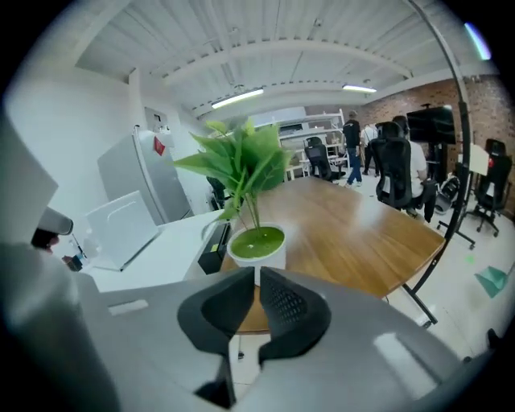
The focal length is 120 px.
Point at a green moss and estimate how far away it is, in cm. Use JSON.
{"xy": [249, 245], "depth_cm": 20.9}
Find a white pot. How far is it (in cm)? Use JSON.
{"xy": [276, 259], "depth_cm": 18.2}
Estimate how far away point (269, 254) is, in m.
0.175
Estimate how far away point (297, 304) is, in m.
0.059
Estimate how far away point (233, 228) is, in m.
0.460
